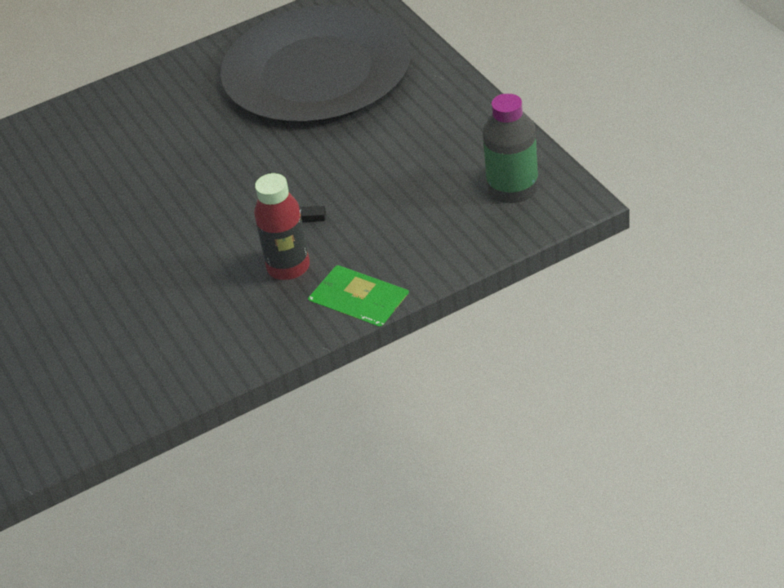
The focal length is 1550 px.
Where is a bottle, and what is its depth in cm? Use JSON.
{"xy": [510, 151], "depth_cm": 154.5}
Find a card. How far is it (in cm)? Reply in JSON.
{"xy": [358, 296], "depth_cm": 151.9}
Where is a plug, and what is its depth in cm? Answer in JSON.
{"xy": [313, 214], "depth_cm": 159.9}
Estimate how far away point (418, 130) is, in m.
1.69
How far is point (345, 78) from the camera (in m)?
1.77
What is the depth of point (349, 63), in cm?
178.9
